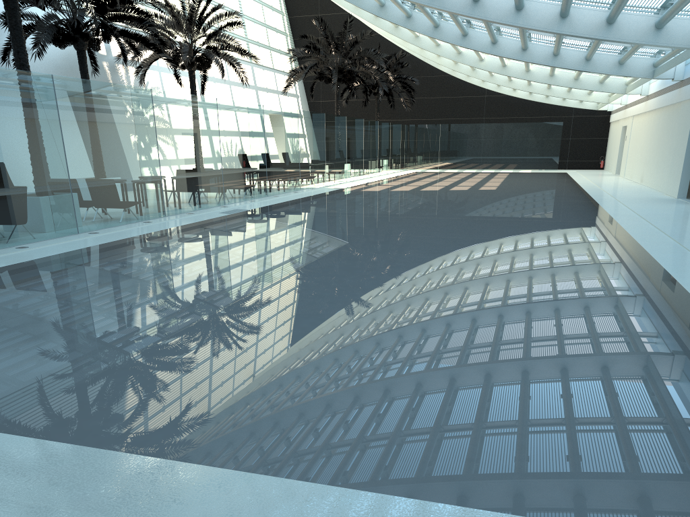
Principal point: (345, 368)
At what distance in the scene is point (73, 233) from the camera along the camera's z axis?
10704 mm

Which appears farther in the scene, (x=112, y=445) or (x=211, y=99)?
(x=211, y=99)

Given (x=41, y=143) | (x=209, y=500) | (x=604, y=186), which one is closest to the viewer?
(x=209, y=500)

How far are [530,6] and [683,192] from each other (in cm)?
735

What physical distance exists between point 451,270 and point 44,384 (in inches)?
204

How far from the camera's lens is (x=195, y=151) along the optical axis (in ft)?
46.7

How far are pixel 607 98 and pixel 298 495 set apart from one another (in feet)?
104

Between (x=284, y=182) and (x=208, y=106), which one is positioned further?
(x=284, y=182)

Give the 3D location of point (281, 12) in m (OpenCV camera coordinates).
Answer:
(-3.91, -22.06, 36.45)

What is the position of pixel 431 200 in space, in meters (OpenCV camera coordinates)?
(2.52, -4.86, 17.11)

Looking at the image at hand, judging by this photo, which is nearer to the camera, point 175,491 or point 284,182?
point 175,491

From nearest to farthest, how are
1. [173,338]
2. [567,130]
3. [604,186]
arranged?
[173,338], [604,186], [567,130]

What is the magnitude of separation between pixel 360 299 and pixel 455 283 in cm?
138

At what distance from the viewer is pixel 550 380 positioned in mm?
4080

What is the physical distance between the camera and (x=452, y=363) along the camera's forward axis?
441 centimetres

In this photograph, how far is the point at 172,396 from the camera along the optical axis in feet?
12.7

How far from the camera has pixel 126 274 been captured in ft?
24.9

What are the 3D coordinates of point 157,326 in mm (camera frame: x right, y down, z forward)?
(-1713, -374, 5362)

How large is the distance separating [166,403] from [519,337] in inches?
116

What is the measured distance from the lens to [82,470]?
297 centimetres

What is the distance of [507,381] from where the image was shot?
4062mm

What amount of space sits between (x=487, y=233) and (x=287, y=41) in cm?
3224

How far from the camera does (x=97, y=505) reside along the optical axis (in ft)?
8.70
